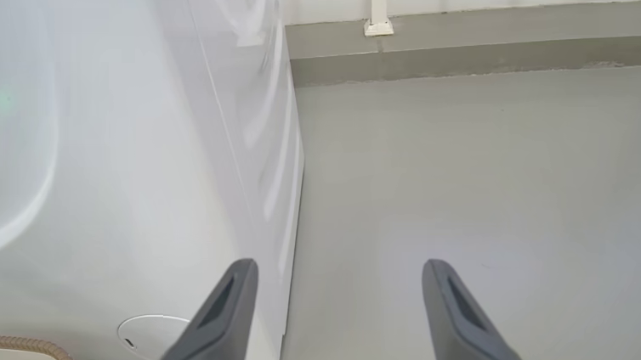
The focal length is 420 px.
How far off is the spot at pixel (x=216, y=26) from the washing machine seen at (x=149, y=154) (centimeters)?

roughly 10.0 centimeters

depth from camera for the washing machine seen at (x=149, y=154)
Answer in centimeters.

roughly 26.7 centimeters

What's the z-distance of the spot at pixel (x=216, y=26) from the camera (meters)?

roughly 0.294 meters

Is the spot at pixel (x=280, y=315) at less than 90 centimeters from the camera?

yes

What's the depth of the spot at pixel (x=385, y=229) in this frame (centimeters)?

roughly 61.8 centimeters

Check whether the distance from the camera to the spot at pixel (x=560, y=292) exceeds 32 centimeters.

yes

